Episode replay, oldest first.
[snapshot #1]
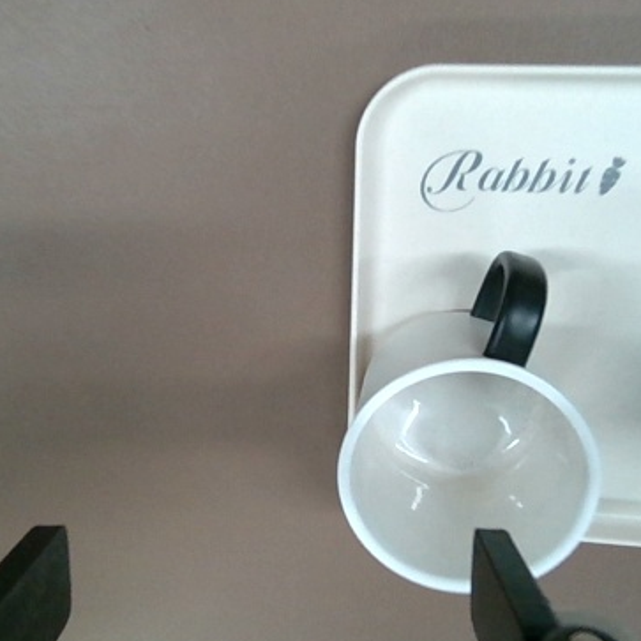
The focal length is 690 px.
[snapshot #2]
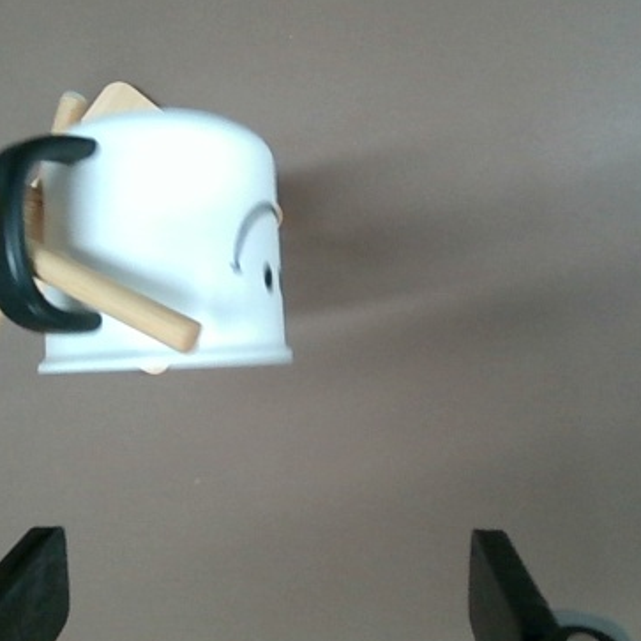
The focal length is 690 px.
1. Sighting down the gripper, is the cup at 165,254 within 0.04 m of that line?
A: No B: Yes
A
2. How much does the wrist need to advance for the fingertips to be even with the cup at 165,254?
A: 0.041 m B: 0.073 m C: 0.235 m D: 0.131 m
B
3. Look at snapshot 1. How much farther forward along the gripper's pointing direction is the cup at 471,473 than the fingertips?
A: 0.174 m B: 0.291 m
A
